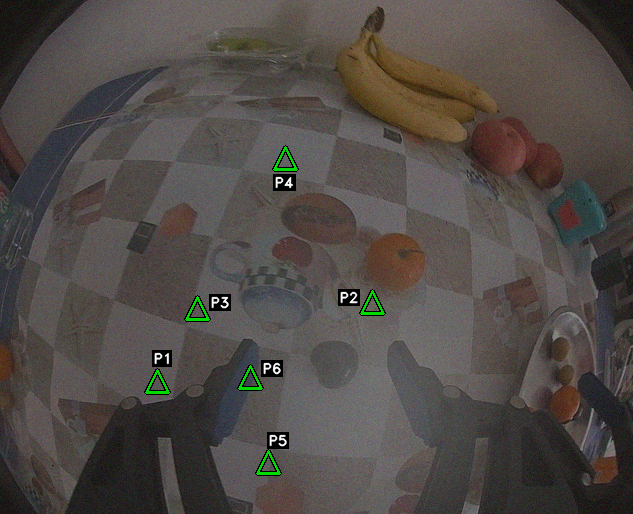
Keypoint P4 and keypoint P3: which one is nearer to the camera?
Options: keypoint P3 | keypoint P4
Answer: keypoint P3
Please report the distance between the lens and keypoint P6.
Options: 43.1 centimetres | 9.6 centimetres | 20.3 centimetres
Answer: 9.6 centimetres
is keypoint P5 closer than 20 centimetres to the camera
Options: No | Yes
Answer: Yes
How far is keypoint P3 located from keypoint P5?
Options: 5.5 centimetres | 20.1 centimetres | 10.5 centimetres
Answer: 10.5 centimetres
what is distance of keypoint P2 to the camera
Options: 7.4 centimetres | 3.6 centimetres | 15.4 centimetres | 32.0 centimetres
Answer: 15.4 centimetres
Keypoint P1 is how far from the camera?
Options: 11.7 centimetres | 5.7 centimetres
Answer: 11.7 centimetres
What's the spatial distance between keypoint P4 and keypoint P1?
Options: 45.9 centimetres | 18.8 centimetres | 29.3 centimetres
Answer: 18.8 centimetres
